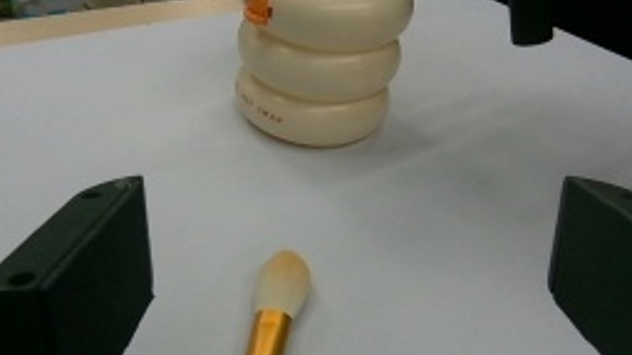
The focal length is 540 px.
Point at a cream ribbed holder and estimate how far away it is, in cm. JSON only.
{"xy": [320, 50], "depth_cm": 30.1}
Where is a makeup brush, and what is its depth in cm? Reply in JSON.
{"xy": [283, 284], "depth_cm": 23.4}
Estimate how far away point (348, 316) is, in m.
0.242
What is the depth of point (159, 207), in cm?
28.2
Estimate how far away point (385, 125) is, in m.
0.383
